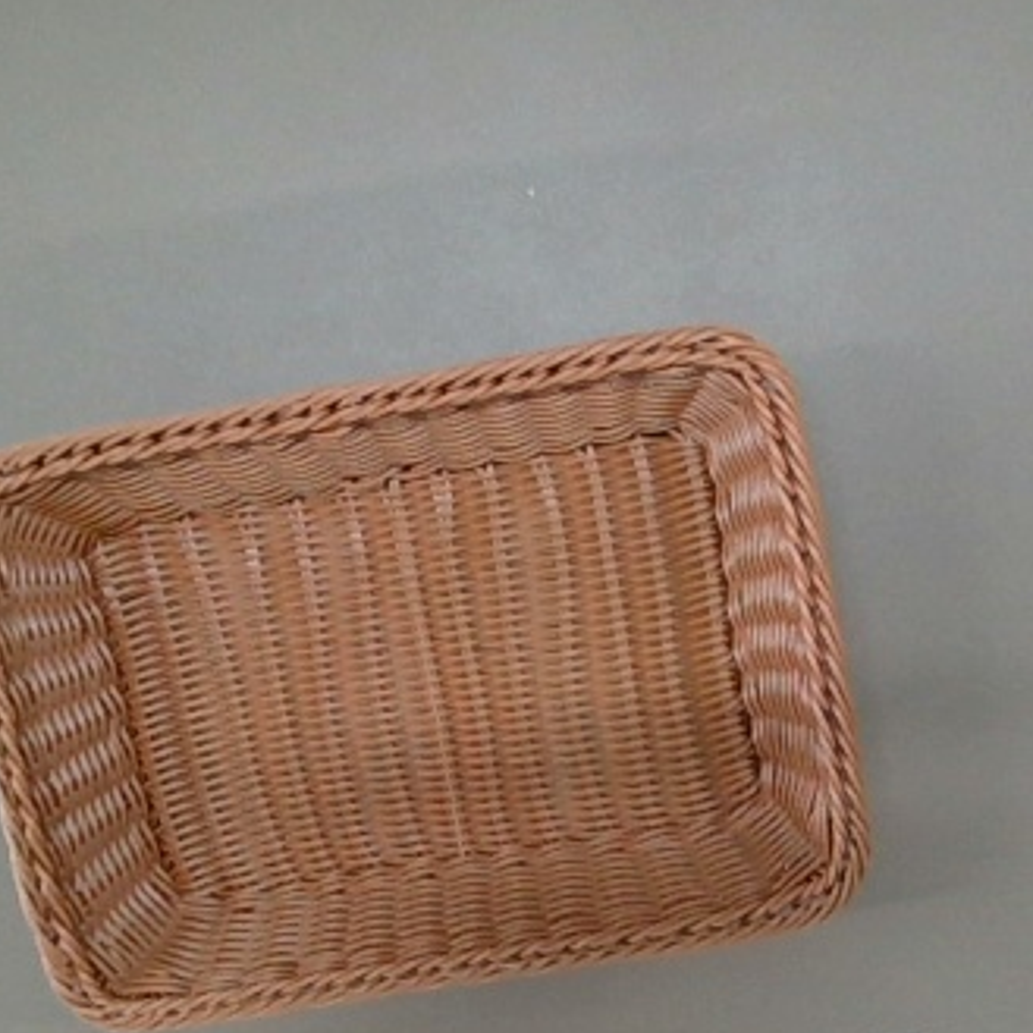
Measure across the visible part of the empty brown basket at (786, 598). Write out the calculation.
Real size: about 24.1 cm
Edge pixels: (355, 389), (461, 979)
Size in pixels = sqrt((461 - 355)^2 + (979 - 389)^2) = 599 px
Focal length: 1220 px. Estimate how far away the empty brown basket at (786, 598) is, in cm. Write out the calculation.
Distance from the camera = focal length * real size / size in pixels = 1220 * 24.1 / 599 = 49.1 cm
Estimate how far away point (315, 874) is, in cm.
55.6
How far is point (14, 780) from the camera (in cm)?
48.8
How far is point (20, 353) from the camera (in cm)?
53.2
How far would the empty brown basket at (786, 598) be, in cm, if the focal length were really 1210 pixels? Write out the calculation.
Distance from the camera = focal length * real size / size in pixels = 1210 * 24.1 / 599 = 48.7 cm
